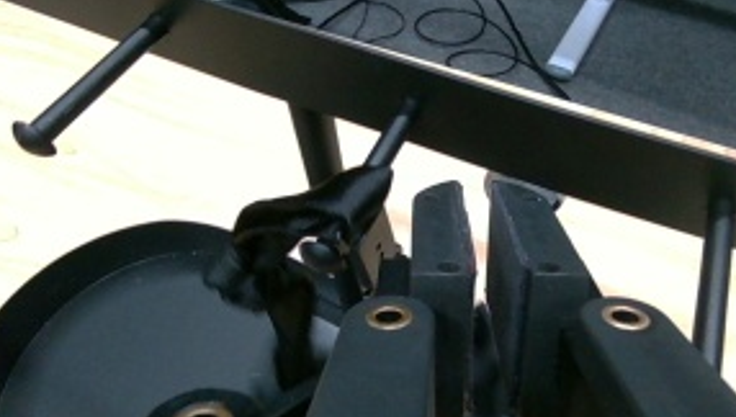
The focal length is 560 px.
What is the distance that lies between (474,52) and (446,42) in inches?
3.23

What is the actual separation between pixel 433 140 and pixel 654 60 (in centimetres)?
145.3

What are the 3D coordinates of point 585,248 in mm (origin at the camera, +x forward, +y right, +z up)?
(304, 123, -23)

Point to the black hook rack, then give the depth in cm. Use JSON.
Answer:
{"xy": [425, 117], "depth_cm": 12.1}

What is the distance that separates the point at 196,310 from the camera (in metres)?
0.301

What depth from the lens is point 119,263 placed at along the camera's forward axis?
315 millimetres

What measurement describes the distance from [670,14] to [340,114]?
5.353 feet

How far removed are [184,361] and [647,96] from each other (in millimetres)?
1286

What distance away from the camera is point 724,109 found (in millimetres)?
1225

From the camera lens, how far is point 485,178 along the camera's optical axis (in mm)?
341

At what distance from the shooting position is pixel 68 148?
1.262ft

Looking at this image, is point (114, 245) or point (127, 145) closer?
point (114, 245)

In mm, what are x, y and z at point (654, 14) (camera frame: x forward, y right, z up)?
(1447, 782, 531)

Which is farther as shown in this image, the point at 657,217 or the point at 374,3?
the point at 374,3

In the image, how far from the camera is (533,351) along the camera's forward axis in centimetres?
7.7

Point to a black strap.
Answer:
[297, 222]

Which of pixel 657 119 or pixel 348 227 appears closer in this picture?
pixel 348 227

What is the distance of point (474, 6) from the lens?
1515 mm

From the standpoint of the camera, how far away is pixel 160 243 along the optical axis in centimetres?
31.3
